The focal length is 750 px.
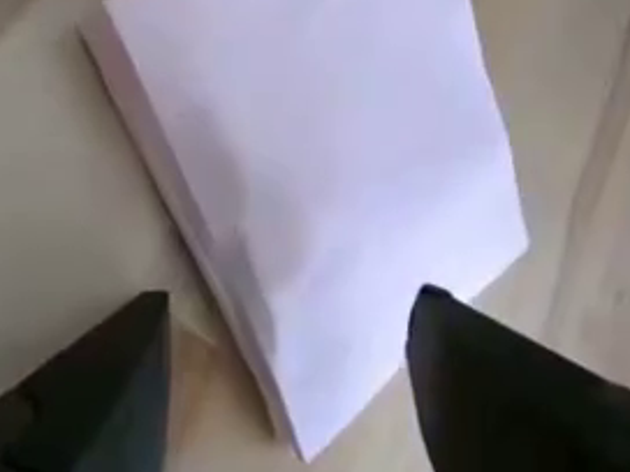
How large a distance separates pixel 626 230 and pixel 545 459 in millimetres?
146

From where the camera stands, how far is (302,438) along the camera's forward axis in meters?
0.12

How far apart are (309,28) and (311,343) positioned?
0.175 ft

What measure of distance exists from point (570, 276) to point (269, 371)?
95 millimetres

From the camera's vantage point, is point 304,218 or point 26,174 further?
point 304,218

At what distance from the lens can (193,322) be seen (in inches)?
4.68

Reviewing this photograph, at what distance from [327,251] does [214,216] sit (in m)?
0.02

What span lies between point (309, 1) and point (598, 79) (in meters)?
0.11

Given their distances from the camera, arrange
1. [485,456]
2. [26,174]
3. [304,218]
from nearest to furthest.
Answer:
[485,456], [26,174], [304,218]

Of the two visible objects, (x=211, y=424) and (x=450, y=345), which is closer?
(x=450, y=345)

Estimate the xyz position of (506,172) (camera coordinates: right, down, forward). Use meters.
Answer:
(0.039, -0.013, 0.161)

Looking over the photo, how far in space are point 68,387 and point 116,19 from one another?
5.9 cm

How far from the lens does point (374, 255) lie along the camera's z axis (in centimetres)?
13.4

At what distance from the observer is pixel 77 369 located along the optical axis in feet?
0.25

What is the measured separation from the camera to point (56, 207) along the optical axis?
0.350 ft

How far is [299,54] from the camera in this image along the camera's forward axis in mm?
127

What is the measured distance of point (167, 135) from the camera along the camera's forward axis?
112 mm

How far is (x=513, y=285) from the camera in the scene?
0.562ft

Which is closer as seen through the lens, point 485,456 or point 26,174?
point 485,456

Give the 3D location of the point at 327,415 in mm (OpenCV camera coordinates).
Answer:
(2, 29, 125)

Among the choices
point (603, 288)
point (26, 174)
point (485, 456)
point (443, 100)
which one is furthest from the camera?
point (603, 288)

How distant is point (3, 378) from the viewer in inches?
3.89

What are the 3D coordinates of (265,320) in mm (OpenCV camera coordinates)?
(-8, 13, 120)
